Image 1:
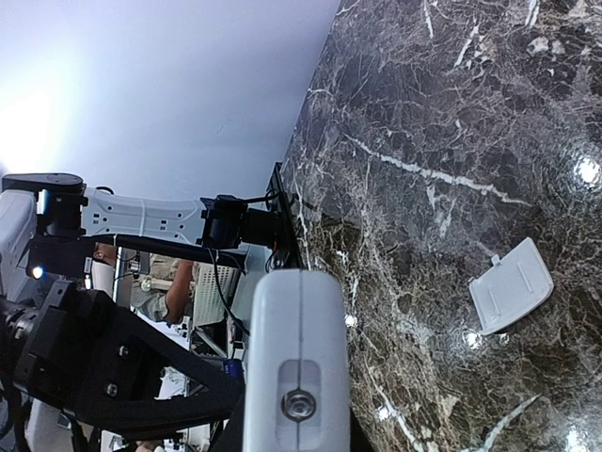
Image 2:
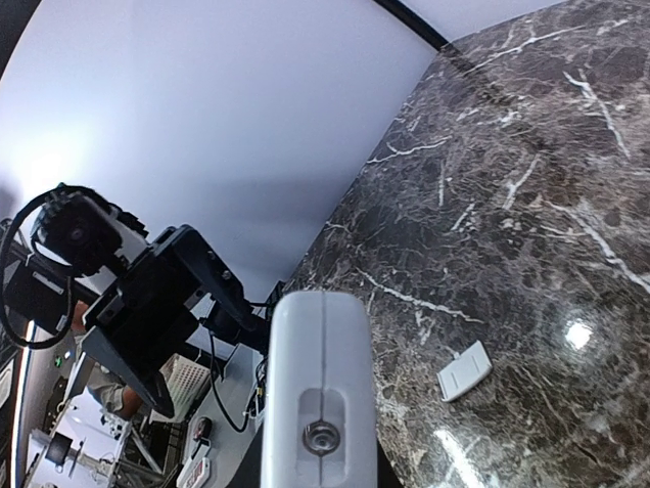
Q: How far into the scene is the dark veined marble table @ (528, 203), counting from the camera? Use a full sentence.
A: The dark veined marble table @ (528, 203) lies at roughly 289mm from the camera.
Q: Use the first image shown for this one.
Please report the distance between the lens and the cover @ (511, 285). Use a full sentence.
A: From the lens, the cover @ (511, 285) is about 140mm away.
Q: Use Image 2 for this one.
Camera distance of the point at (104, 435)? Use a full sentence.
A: From where the picture was taken, the point at (104, 435) is about 3044mm away.
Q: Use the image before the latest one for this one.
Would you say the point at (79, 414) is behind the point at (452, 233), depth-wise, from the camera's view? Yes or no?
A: no
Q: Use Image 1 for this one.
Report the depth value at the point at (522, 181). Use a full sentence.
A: Along the camera's viewing axis, the point at (522, 181) is 145mm out.
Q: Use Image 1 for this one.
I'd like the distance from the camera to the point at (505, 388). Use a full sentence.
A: The point at (505, 388) is at a depth of 127mm.
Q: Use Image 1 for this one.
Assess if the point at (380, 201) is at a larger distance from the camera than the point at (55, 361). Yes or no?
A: yes
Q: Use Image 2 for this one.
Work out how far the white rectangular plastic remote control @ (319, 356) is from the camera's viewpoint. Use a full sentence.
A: The distance from the camera to the white rectangular plastic remote control @ (319, 356) comes out to 51mm.
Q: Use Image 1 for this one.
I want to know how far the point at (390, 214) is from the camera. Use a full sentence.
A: The point at (390, 214) has a depth from the camera of 268mm.
